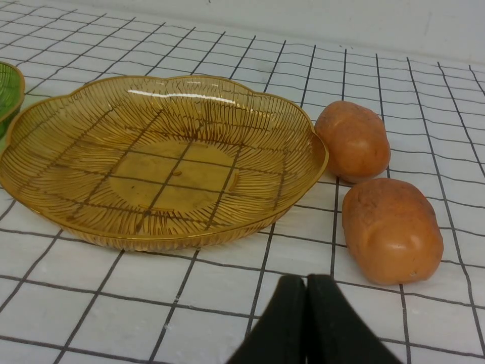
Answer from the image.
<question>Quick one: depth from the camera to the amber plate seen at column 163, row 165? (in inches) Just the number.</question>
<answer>16.2</answer>
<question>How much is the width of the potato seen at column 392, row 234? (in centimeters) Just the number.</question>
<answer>6.3</answer>
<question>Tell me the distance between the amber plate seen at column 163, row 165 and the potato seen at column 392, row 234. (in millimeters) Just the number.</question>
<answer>221</answer>
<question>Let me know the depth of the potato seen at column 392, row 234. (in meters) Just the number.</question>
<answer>0.295</answer>
